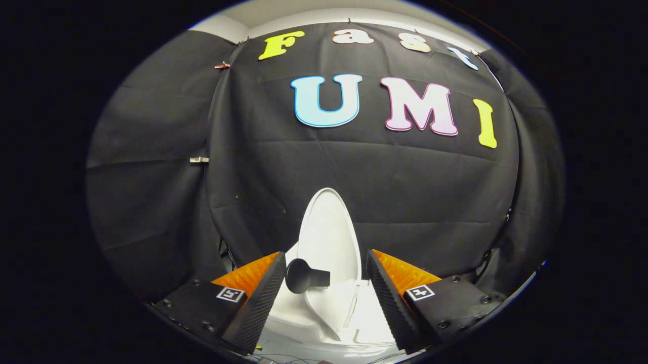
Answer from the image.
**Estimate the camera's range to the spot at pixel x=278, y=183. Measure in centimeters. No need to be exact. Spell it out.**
Seventy-six centimetres

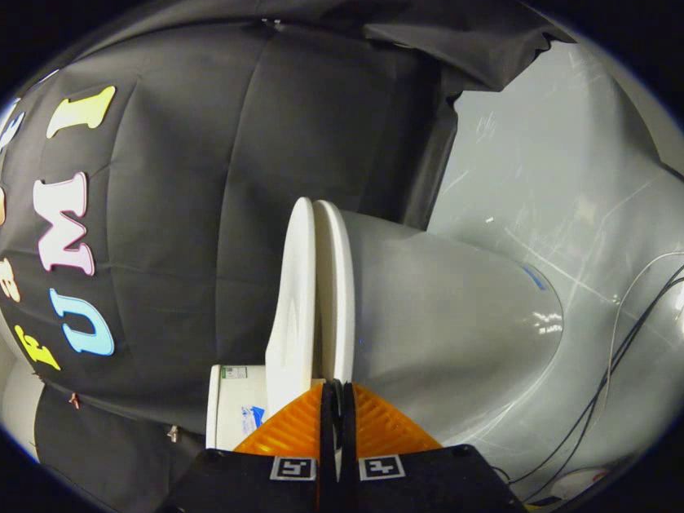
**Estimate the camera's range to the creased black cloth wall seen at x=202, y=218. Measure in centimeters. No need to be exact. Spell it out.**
Sixty-four centimetres

